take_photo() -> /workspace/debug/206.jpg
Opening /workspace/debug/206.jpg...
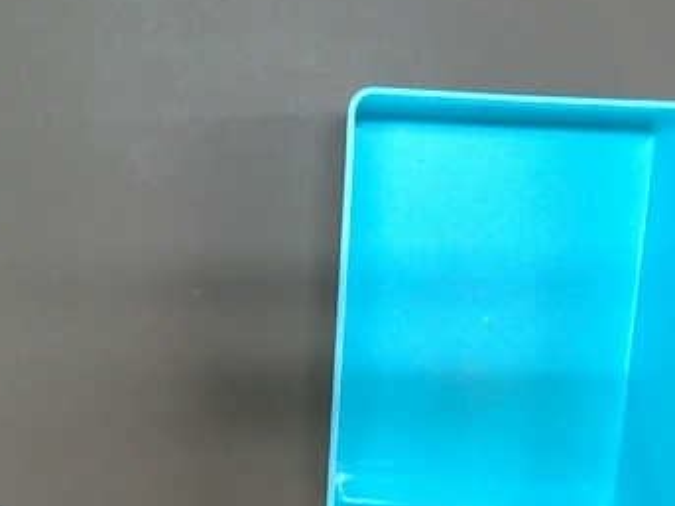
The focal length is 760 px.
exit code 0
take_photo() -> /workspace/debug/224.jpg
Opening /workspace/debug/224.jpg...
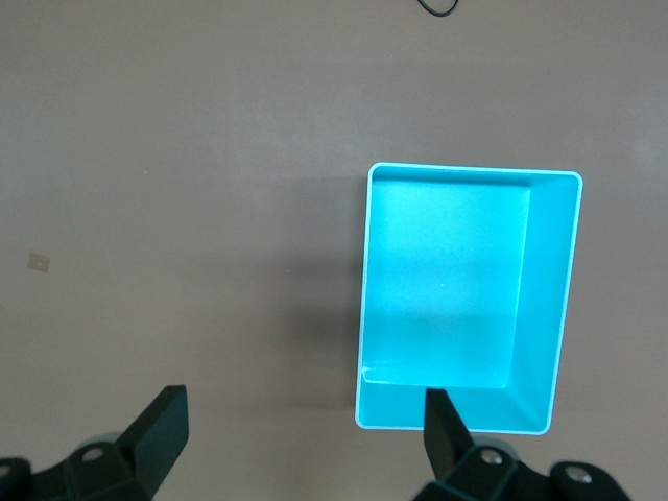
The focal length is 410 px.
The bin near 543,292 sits 0.51 m from the camera.
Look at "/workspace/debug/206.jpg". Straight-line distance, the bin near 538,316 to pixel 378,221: 0.14 m.
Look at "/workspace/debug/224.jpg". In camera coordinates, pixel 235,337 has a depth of 0.58 m.
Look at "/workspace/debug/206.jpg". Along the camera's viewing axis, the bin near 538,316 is 0.57 m out.
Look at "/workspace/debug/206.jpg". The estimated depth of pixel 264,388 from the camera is 0.57 m.
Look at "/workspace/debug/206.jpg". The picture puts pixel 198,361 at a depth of 0.56 m.
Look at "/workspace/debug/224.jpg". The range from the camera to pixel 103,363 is 0.58 m.
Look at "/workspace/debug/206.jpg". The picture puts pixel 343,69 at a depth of 0.54 m.
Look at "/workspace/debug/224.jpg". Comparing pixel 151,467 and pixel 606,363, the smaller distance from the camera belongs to pixel 151,467.
